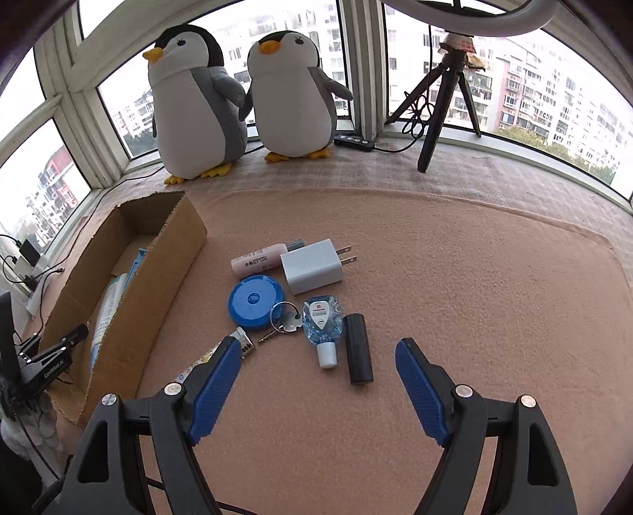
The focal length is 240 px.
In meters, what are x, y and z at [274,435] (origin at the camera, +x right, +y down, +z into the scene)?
(-0.031, 0.115, 0.146)

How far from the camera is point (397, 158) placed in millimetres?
328

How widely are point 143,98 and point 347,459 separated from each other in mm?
751

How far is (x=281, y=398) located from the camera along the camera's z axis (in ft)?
0.54

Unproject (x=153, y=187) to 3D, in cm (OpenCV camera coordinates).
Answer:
(-34.2, -18.1, 40.2)

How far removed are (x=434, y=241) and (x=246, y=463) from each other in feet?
0.85

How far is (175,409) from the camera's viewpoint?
60 millimetres

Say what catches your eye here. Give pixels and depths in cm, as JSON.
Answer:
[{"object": "black cylinder", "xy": [358, 349], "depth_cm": 16.4}, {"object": "blue round case", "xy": [255, 300], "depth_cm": 19.9}, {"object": "box", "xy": [166, 269], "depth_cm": 20.4}, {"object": "small blue sanitizer bottle", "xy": [323, 323], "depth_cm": 17.6}, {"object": "black tripod", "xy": [439, 103], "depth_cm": 23.9}, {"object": "white charger", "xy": [312, 265], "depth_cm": 20.1}]

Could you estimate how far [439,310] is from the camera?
186mm

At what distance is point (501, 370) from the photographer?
14.5cm

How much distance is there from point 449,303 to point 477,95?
40.8cm

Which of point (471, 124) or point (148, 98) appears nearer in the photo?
point (471, 124)

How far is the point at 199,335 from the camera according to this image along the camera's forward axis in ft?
0.66

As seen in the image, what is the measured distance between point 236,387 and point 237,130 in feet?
1.22

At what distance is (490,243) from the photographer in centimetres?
21.7

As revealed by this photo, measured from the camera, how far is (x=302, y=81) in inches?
9.95

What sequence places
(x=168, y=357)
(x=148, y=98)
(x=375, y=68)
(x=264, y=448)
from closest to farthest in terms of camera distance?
(x=264, y=448), (x=168, y=357), (x=375, y=68), (x=148, y=98)

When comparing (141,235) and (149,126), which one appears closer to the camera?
(141,235)
